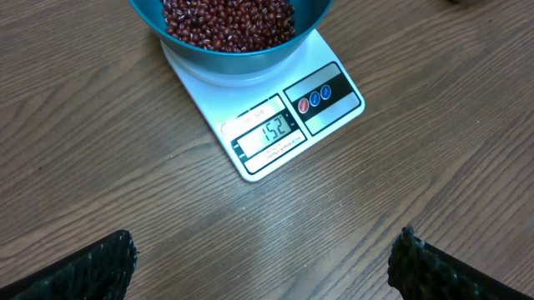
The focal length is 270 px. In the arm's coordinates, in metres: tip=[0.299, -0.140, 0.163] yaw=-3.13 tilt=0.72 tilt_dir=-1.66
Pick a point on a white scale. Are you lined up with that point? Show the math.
White scale: at (273, 109)
Where the gripper would land if it went straight down: (249, 230)
Error right in the image ≈ 0.019 m
Error up in the image ≈ 0.116 m
Image right, in the arm's axes = (cos(yaw), sin(yaw)) = (cos(-3.13), sin(-3.13)) = (-1.000, -0.012)
Image up, in the arm's axes = (-sin(yaw), cos(yaw)) = (0.012, -1.000)
Move = error right × image right + error up × image up = 0.019 × (-1.000, -0.012) + 0.116 × (0.012, -1.000) = (-0.018, -0.116) m
Target = tip + move = (0.299, -0.140) + (-0.018, -0.116) = (0.281, -0.256) m
Length of the move = √((-0.018)² + (-0.116)²) = 0.117 m
Lined up (within 0.02 m)? 0.117 ≥ 0.02, so no
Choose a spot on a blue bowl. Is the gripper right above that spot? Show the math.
Blue bowl: at (225, 62)
Where the gripper would land if it went straight down: (249, 230)
Error right in the image ≈ -0.025 m
Error up in the image ≈ 0.123 m
Image right, in the arm's axes = (cos(yaw), sin(yaw)) = (cos(-3.13), sin(-3.13)) = (-1.000, -0.012)
Image up, in the arm's axes = (-sin(yaw), cos(yaw)) = (0.012, -1.000)
Move = error right × image right + error up × image up = -0.025 × (-1.000, -0.012) + 0.123 × (0.012, -1.000) = (0.026, -0.123) m
Target = tip + move = (0.299, -0.140) + (0.026, -0.123) = (0.325, -0.263) m
Length of the move = √(0.026² + (-0.123)²) = 0.126 m
Lined up (within 0.02 m)? 0.126 ≥ 0.02, so no
